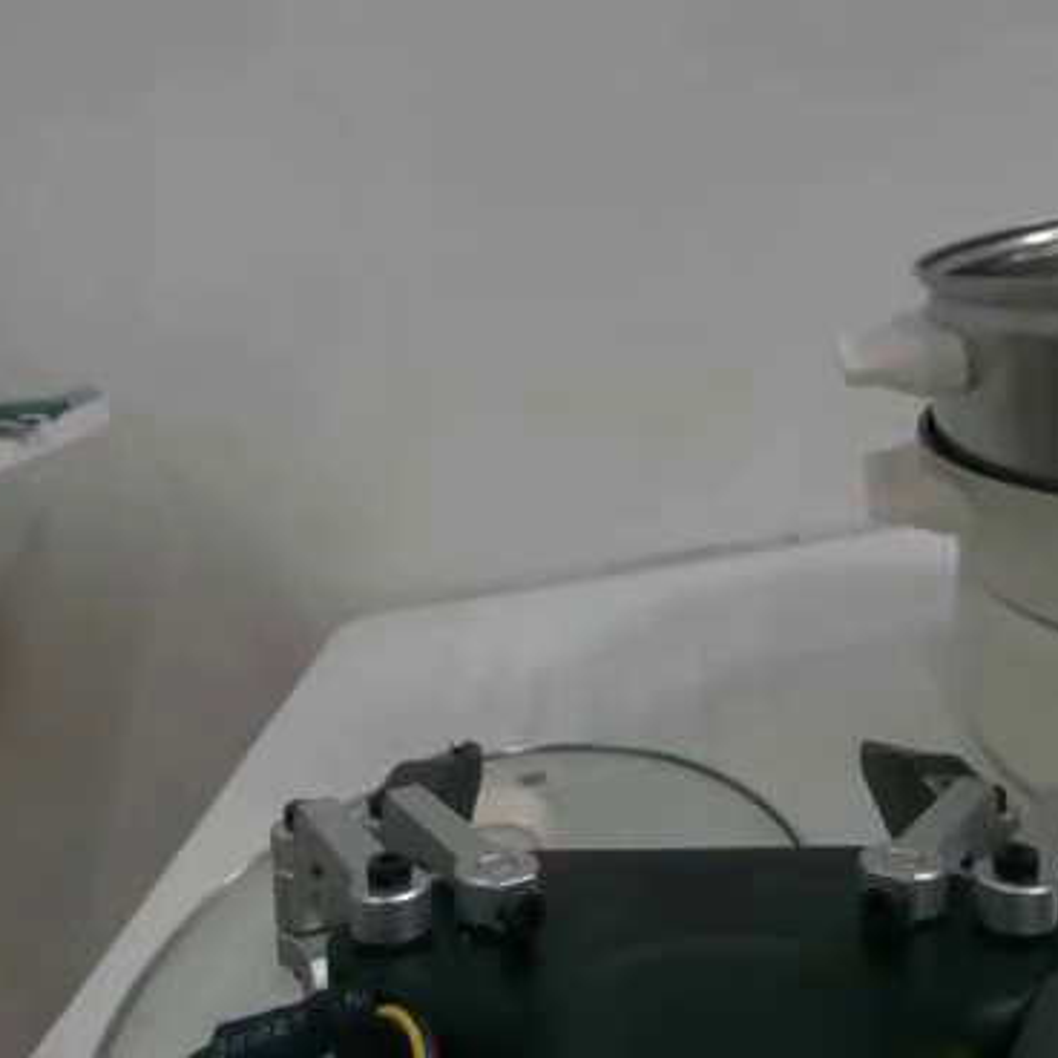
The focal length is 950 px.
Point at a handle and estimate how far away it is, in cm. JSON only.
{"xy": [907, 357], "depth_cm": 36.2}
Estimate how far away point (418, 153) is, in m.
0.644
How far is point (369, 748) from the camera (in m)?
0.546
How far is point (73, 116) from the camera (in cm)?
64.3
